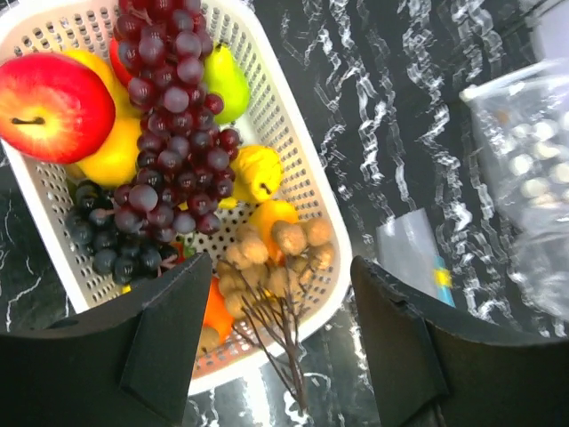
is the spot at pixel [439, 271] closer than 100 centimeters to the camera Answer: Yep
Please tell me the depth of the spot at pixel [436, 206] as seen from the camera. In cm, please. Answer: 48.9
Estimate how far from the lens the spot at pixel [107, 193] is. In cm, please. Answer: 30.9
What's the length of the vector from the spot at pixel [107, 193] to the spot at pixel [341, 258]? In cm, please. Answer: 22.6
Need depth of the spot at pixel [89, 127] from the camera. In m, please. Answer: 0.245
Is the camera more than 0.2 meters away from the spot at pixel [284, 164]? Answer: Yep
